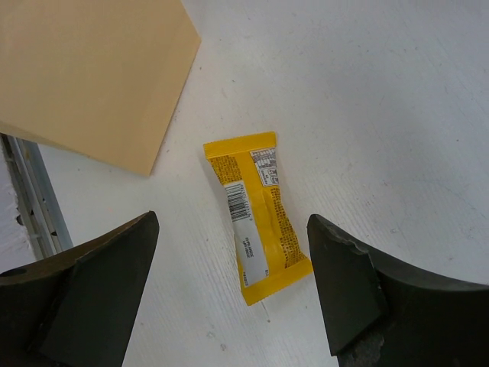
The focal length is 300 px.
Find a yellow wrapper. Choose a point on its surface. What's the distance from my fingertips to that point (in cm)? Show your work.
Where the fingertips would meet: pixel (232, 221), depth ≈ 14.9 cm
Yellow wrapper: pixel (256, 218), depth ≈ 24.1 cm
Forward = object depth − fingertip depth = 24.1 − 14.9 = 9.2 cm
Right of the fingertips ≈ 1.6 cm
Down from the fingertips ≈ 0.8 cm
Distance = √(forward² + right² + down²) = √(9.2² + 1.6² + 0.8²) = 9.4 cm
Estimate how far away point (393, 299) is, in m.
0.066
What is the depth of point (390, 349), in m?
0.070
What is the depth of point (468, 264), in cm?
23.6
